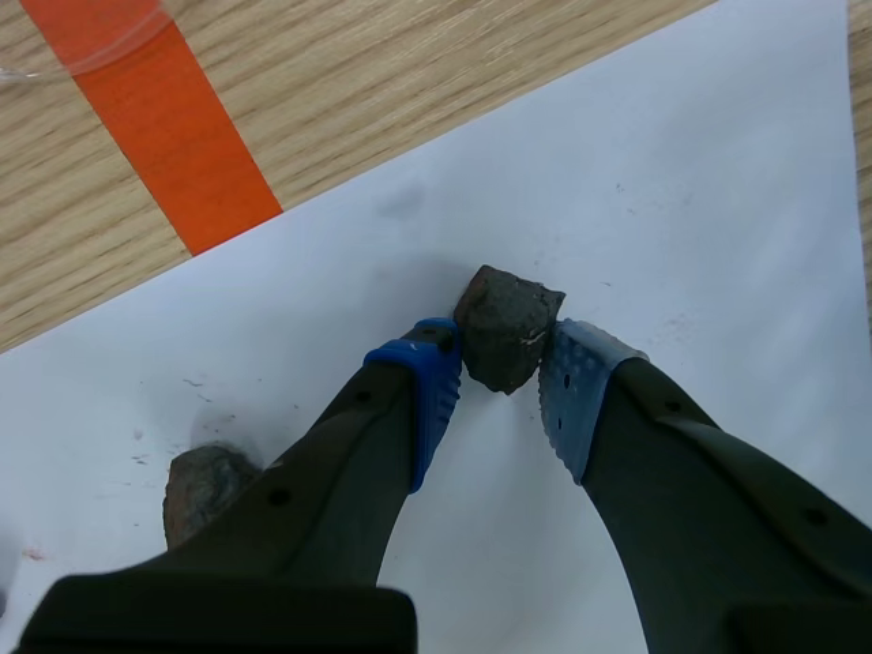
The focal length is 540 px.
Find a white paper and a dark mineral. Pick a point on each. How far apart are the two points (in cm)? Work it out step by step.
White paper: pixel (709, 205), depth ≈ 11.7 cm
Dark mineral: pixel (507, 326), depth ≈ 11.8 cm
Offset across the image ≈ 5.2 cm
Depth offset = 11.8 - 11.7 = 0.1 cm
Total distance = sqrt(offset across the image^2 + depth offset^2) = sqrt(5.2^2 + 0.1^2) = 5.2 cm
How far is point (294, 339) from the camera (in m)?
0.116
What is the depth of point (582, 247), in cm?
11.7
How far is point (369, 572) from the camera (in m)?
0.098
